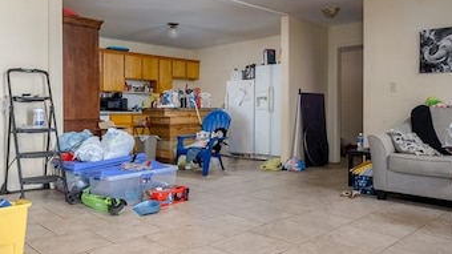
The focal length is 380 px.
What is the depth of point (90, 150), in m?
3.865
